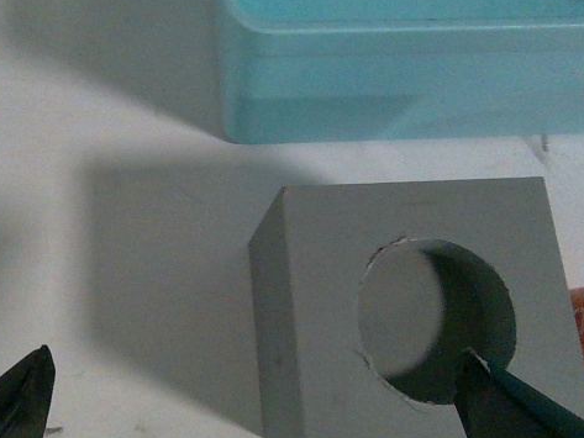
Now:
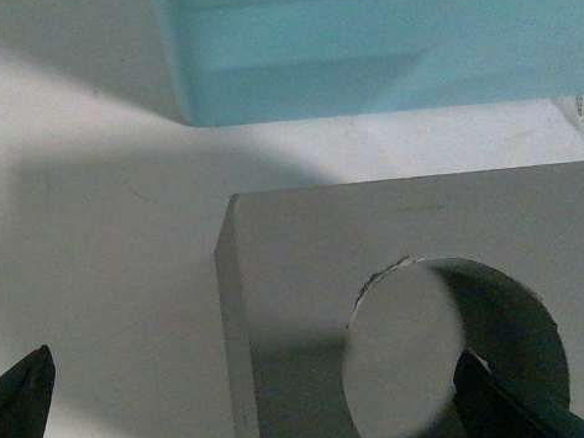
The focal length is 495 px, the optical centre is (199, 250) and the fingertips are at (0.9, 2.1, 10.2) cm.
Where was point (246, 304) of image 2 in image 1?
[290, 265]
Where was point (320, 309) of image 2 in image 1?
[342, 270]
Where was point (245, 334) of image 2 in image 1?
[284, 290]
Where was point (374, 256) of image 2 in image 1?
[381, 234]
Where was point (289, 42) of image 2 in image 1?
[323, 83]
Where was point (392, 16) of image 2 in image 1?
[405, 69]
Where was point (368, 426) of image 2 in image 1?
[373, 360]
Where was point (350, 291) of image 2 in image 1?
[363, 258]
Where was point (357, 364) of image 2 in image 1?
[365, 315]
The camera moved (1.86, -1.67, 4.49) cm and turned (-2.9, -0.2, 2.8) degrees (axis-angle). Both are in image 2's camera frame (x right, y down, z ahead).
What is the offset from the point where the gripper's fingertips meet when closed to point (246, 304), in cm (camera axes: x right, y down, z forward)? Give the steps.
Match in image 1: (290, 265)
Lens distortion: small
Without the rotation = (290, 265) rotated by (2.9, 0.2, -2.8) degrees = (292, 235)
Parallax in y = 235 - 304 = -69 px
Pixels from centre = 235 - 250 = -15 px
Depth = (focal length · move down - pixels from centre · move ahead) / parallax = (495 · (-1.67) - (-15) · 4.49) / (-69) = (-826.65 - (-67.35)) / (-69) = -759.3 / (-69) = 11.0 cm
Right of the camera = (x - centre x) · depth / focal length = (246 - 199) · 11.0 / 495 = 1.0 cm
Down from the camera = (y - centre y) · depth / focal length = (304 - 250) · 11.0 / 495 = 1.2 cm
Offset = (right, down, depth) - fingertips = (1.0, 1.2, 11.0) - (0.9, 2.1, 10.2) = (0.1, -0.9, 0.8) cm
Between the fingers? maybe
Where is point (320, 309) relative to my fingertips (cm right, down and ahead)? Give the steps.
Match in image 1: (342, 270)
Lens distortion: small
Without the rotation = (342, 270) rotated by (2.9, 0.2, -2.8) degrees = (344, 238)
Parallax in y = 238 - 309 = -71 px
Pixels from centre = 238 - 250 = -12 px
Depth = (focal length · move down - pixels from centre · move ahead) / parallax = (495 · (-1.67) - (-12) · 4.49) / (-71) = (-826.65 - (-53.88)) / (-71) = -772.77 / (-71) = 10.9 cm
Right of the camera = (x - centre x) · depth / focal length = (320 - 199) · 10.9 / 495 = 2.7 cm
Down from the camera = (y - centre y) · depth / focal length = (309 - 250) · 10.9 / 495 = 1.3 cm
Offset = (right, down, depth) - fingertips = (2.7, 1.3, 10.9) - (0.9, 2.1, 10.2) = (1.8, -0.8, 0.7) cm
Between the fingers? maybe
